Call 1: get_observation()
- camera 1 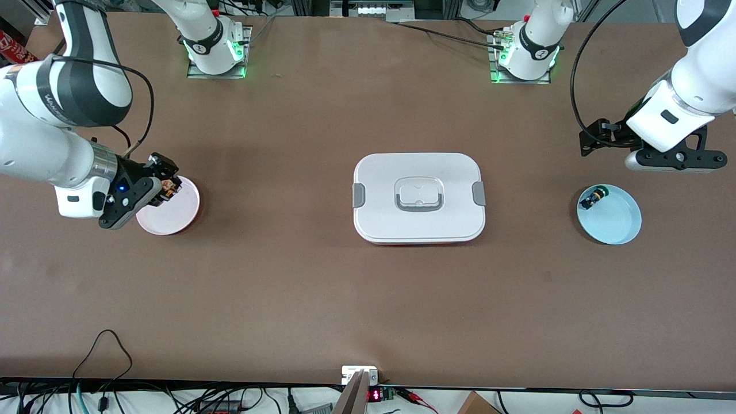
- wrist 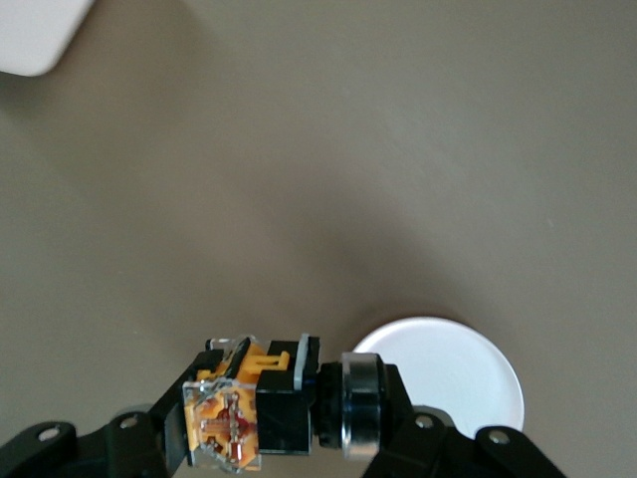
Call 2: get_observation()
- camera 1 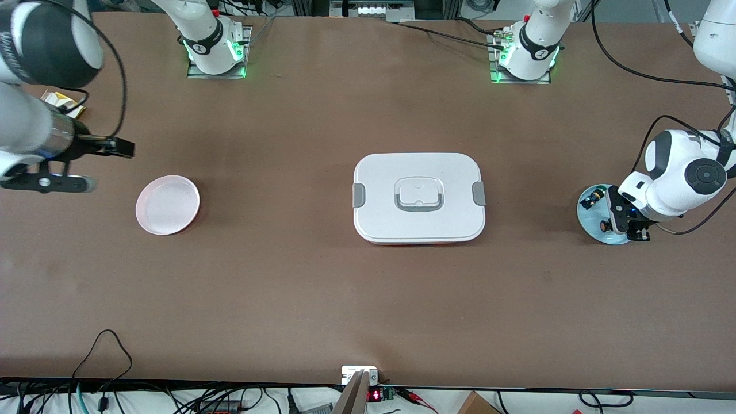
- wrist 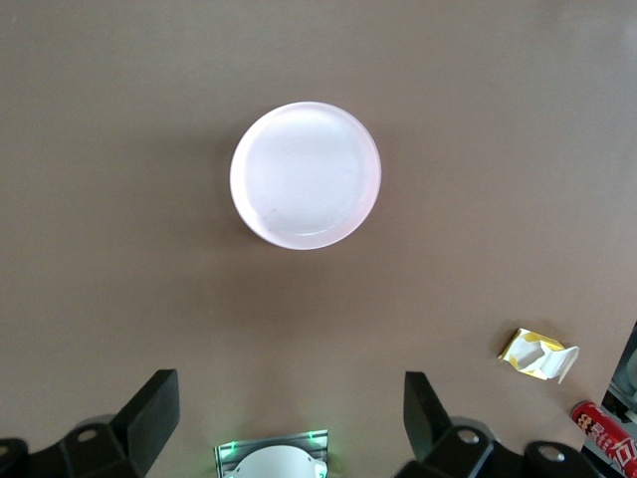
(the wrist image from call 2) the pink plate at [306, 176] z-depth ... 19 inches
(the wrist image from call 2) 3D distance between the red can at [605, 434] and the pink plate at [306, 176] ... 29 inches
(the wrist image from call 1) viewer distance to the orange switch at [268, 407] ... 5 inches
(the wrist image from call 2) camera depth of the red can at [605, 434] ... 28 inches
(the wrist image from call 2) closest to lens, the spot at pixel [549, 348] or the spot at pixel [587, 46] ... the spot at pixel [587, 46]
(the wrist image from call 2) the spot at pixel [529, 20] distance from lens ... 18 inches
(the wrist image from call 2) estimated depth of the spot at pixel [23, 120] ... 16 inches
